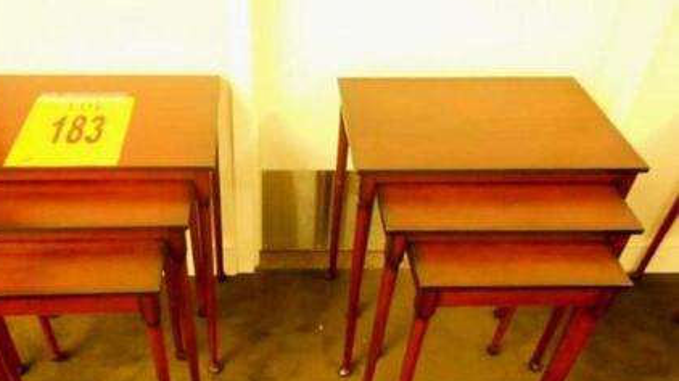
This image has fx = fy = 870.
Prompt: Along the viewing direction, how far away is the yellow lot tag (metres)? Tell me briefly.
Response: About 1.6 meters.

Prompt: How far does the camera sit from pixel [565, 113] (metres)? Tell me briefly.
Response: Approximately 1.7 meters.

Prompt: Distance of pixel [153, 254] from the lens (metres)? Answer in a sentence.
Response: The depth is 1.5 meters.

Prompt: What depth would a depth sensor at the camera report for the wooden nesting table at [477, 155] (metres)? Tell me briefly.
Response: Depth: 1.6 meters.

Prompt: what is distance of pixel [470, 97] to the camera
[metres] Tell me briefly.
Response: Approximately 1.7 meters.

